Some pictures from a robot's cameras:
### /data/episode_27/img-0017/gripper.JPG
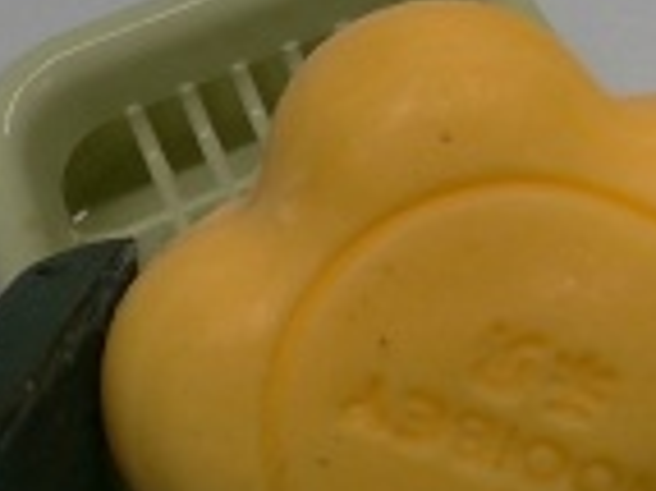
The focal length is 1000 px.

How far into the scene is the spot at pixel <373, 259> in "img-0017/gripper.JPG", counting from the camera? That's 6.9 centimetres.
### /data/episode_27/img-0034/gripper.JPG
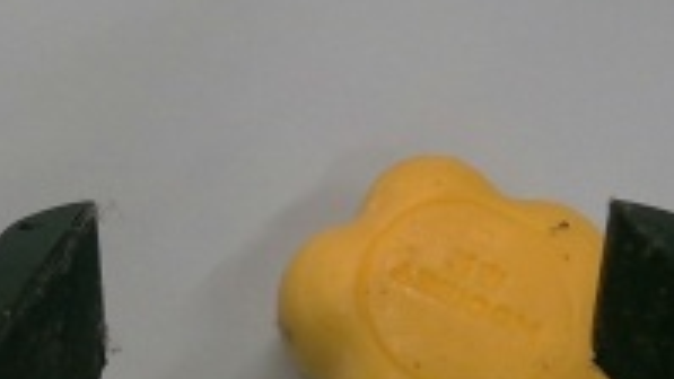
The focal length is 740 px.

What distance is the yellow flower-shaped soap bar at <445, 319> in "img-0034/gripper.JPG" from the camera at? 13.2 centimetres from the camera.
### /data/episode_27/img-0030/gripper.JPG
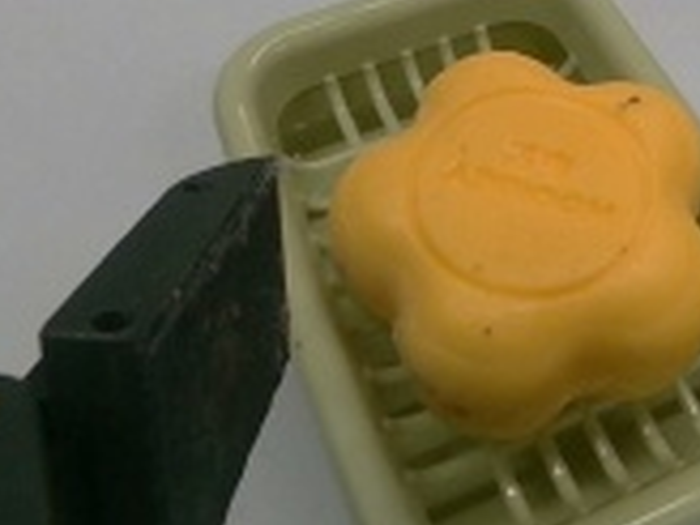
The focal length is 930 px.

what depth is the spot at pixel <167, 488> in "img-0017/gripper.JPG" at The camera is 7.5 centimetres from the spot at pixel <167, 488> in "img-0017/gripper.JPG".
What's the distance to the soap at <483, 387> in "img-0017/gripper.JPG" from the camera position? The depth is 6.9 centimetres.
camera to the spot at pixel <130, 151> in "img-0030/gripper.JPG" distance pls Depth: 22.4 centimetres.
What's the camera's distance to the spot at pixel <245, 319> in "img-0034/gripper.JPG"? Maybe 16.5 centimetres.
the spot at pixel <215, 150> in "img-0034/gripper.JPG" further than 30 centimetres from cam No.
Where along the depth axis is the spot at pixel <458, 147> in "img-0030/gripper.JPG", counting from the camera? That's 14.8 centimetres.
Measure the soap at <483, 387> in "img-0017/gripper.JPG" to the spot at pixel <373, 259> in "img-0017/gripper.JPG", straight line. Close to 1.2 centimetres.
